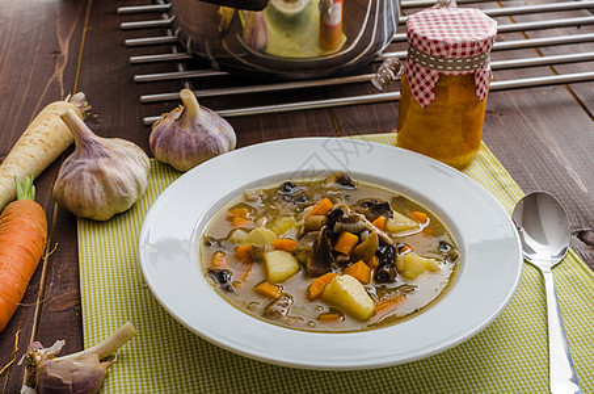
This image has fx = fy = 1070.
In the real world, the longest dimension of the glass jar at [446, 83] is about 10.5 centimetres.
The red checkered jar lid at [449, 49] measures 7.0 centimetres across.
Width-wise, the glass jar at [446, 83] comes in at 6.0 centimetres.
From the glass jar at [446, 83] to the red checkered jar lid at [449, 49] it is 2.7 centimetres.
